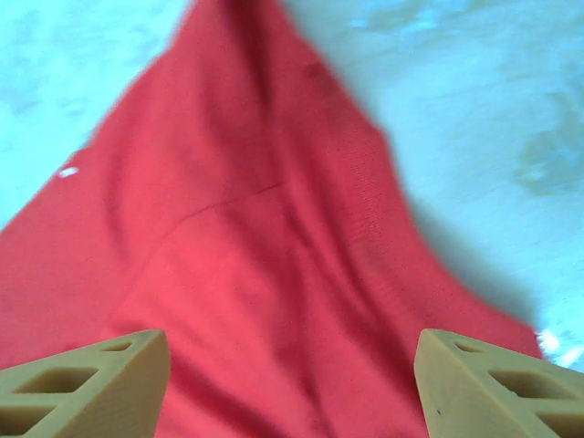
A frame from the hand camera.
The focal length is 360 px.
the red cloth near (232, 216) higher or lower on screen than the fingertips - higher
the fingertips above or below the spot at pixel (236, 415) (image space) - above
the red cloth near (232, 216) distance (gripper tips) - 9 centimetres
